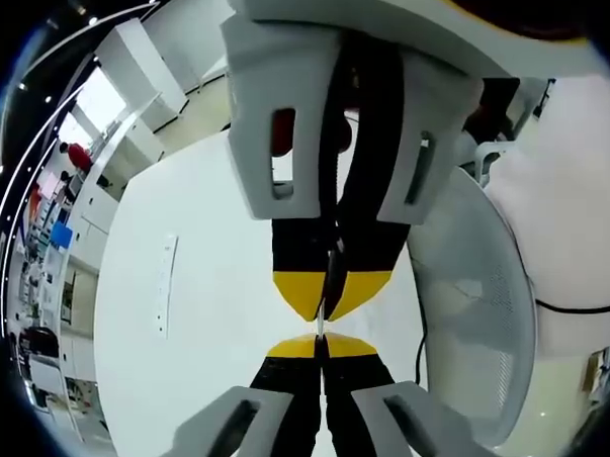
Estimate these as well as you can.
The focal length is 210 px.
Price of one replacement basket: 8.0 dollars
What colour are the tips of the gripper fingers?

Yellow

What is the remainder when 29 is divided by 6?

The remainder is 5

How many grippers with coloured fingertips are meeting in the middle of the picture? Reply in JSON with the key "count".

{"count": 2}

What's the depth of the worktop at (190,325) in this frame? [millimeters]

From the lens, the worktop at (190,325) is about 406 millimeters away.

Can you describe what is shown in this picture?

Two grippers with black and pale grey parts meet tip to tip above a white table, with a mesh basket on the right and a room with white furniture in the background.

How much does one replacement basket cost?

One replacement basket costs 8.0 dollars.

